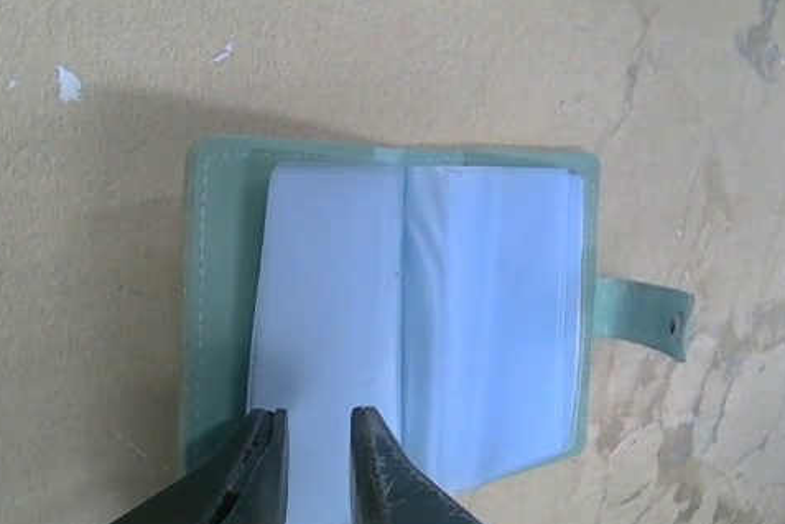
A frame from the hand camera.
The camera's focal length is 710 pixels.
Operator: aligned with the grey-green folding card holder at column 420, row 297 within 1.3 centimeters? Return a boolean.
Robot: false
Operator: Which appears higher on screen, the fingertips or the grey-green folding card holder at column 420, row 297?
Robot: the grey-green folding card holder at column 420, row 297
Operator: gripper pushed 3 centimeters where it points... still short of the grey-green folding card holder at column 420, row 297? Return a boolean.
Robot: true
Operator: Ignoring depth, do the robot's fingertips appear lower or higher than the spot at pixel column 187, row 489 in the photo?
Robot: higher
